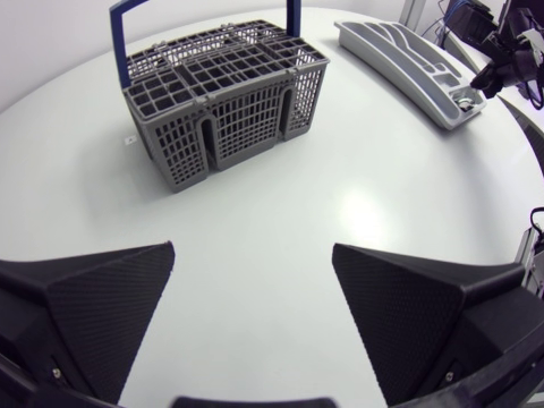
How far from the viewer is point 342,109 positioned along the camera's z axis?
39.4 centimetres

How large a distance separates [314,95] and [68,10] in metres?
0.59

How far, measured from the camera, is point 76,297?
0.04 m

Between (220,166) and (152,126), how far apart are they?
0.378 feet

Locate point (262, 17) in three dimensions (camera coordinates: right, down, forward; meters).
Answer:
(-0.018, -0.519, 0.581)

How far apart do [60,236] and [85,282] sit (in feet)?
0.98

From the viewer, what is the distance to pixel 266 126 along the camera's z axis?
0.967 feet

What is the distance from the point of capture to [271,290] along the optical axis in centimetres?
24.8

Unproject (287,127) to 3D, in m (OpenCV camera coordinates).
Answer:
(0.020, -0.098, 0.319)

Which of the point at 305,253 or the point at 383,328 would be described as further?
the point at 305,253

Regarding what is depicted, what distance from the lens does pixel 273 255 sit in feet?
0.88

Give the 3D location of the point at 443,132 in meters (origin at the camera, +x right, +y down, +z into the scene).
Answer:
(0.335, -0.130, 0.402)

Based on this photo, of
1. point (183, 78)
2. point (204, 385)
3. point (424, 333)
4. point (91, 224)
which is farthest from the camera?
point (91, 224)

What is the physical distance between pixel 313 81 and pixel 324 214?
159 millimetres

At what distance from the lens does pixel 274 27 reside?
11.46 inches

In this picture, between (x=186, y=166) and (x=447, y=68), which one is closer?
(x=186, y=166)

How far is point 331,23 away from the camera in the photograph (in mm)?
605

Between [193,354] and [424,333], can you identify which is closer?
[424,333]

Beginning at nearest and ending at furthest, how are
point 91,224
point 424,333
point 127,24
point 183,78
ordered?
point 424,333, point 183,78, point 91,224, point 127,24

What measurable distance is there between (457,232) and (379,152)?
170mm

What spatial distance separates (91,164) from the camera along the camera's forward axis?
299mm

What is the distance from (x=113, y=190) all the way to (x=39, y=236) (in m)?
0.14

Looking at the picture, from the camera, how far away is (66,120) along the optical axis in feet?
1.11
